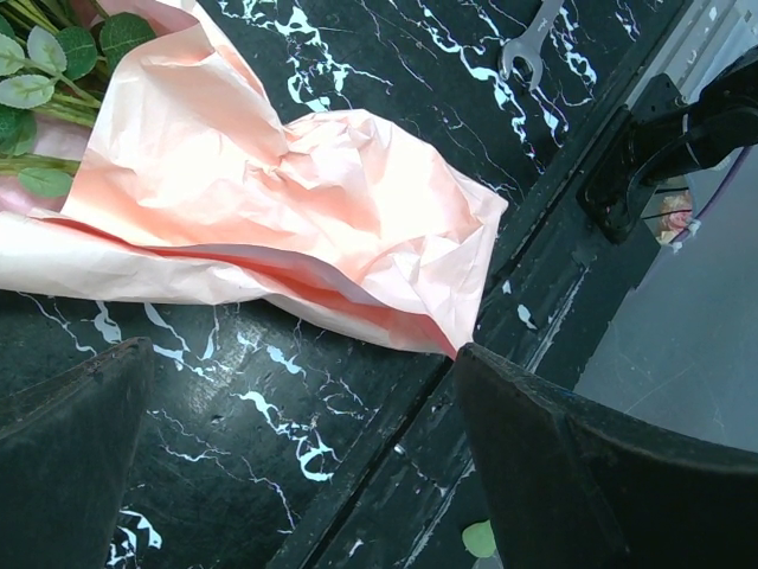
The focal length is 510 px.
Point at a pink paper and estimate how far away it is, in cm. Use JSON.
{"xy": [316, 216], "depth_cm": 31.9}
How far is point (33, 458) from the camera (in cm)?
8.7
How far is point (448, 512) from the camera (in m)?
0.402
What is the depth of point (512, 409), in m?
0.109
